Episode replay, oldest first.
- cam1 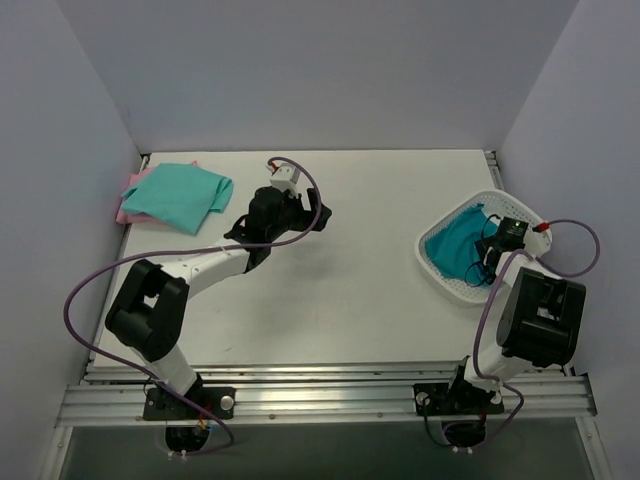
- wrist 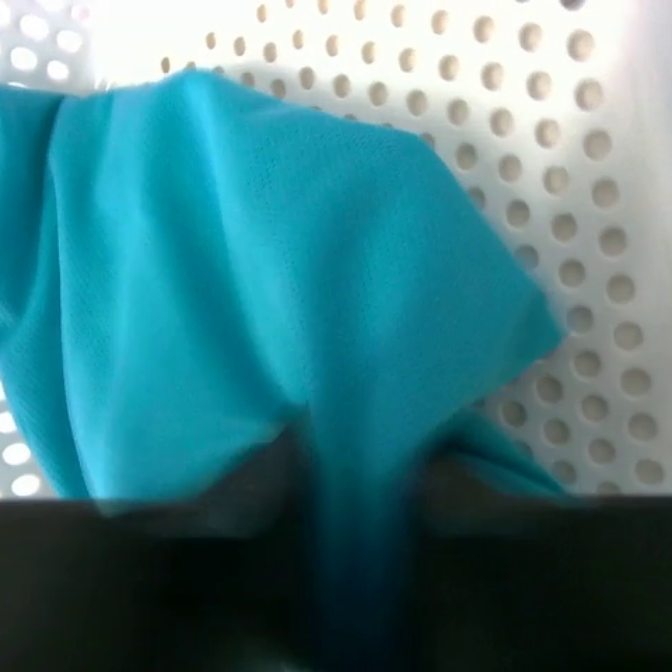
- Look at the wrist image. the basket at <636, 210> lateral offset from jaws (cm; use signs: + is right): 6.8
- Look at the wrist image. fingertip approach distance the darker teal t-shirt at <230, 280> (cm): 2.0
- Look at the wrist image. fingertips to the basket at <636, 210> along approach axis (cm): 2.1
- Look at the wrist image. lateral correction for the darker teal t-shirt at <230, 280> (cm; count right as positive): -2.9
